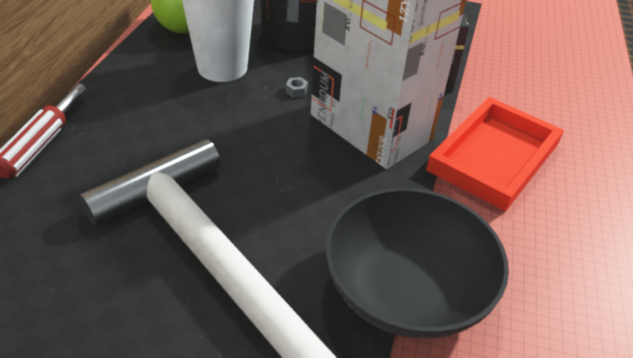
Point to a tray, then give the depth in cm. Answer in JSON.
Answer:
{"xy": [495, 152], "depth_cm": 55.7}

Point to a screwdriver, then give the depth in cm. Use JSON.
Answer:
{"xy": [35, 135], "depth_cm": 51.8}

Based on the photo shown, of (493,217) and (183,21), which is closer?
(493,217)

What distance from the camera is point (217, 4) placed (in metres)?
0.550

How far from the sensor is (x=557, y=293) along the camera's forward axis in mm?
453

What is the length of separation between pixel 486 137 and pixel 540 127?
5.0 cm

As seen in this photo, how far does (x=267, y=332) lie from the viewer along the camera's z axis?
396 millimetres

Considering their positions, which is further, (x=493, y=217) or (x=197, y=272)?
(x=493, y=217)

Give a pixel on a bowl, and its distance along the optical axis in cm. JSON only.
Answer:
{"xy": [416, 262], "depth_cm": 46.0}

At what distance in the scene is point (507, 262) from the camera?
1.377 ft

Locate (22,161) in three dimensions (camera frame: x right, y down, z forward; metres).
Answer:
(-0.239, -0.014, 0.503)

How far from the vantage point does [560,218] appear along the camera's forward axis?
508 mm

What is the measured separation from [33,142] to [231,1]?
0.208 meters

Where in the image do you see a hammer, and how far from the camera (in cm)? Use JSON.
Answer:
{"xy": [205, 242], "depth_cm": 43.8}

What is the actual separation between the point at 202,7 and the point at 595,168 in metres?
0.380

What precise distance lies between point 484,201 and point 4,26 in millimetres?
804

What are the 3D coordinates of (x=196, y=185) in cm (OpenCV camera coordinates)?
(-9.9, 0.5, 51.3)

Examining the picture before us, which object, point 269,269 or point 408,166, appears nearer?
point 269,269

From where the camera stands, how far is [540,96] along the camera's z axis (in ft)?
2.070

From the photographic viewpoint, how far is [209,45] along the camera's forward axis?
0.586 metres

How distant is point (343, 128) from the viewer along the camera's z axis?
0.558 meters
